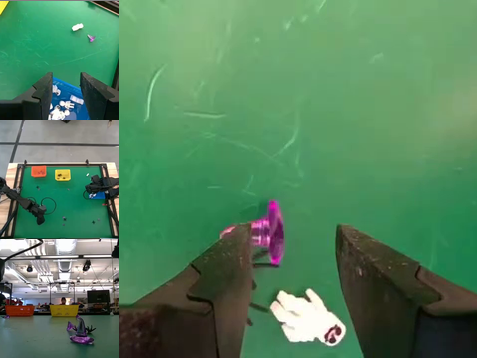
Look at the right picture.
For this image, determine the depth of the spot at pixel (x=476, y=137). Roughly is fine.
0.18 m

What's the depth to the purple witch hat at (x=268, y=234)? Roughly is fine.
0.12 m

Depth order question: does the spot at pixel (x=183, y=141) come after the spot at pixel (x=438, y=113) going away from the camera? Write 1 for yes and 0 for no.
0

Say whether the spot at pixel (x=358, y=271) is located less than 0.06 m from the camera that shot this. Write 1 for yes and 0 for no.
0

